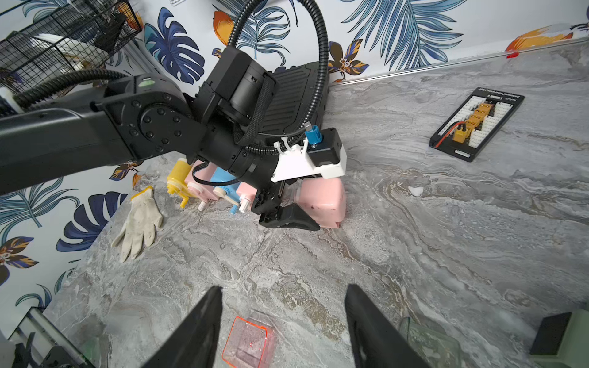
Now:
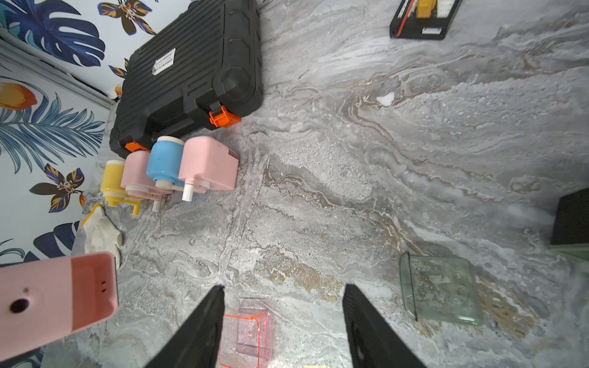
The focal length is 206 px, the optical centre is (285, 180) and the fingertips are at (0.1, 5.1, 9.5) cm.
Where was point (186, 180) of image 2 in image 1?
[244, 196]
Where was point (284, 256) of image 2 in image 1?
[300, 286]
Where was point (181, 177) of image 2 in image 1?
[239, 192]
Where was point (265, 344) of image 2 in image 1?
[263, 358]
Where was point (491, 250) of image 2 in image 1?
[480, 342]
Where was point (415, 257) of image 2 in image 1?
[414, 325]
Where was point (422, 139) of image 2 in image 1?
[439, 232]
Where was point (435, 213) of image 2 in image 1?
[438, 295]
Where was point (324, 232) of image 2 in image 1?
[340, 278]
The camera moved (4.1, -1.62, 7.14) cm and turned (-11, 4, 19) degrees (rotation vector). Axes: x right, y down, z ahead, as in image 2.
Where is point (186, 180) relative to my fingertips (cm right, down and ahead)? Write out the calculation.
Match in image 1: (244, 196)
Lens distortion: small
Corrected for the turn = (244, 196) rotated by (11, -4, -19) degrees = (230, 172)
Shift in x = 230 - 186 = 44 px
Pixels from centre = 230 - 285 = -55 px
Depth = (focal length * move right - pixels from centre * move ahead) / shift = (206 * 4.1 - (-55) * 7.14) / 44 = (844.6 - (-392.7)) / 44 = 1237.3 / 44 = 28.1 cm
Right of the camera = (x - centre x) * depth / focal length = (186 - 285) * 28.1 / 206 = -13.5 cm
Down from the camera = (y - centre y) * depth / focal length = (180 - 180) * 28.1 / 206 = 0.0 cm
From the fingertips = (right, down, depth) - fingertips = (-13.5, 0.0, 28.1) - (0.1, 5.1, 9.5) = (-13.6, -5.1, 18.6) cm
If I closed now, would that point be between the fingertips? no
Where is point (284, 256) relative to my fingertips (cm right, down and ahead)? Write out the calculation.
Match in image 1: (300, 286)
Lens distortion: small, but non-square pixels can throw off triangulation
Estimated depth ≈ 28.0 cm
Right of the camera ≈ -0.2 cm
Down from the camera ≈ 9.6 cm
From the fingertips = (right, down, depth) - fingertips = (-0.2, 9.6, 28.0) - (0.1, 5.1, 9.5) = (-0.3, 4.5, 18.5) cm
If I closed now, would that point be between the fingertips? no
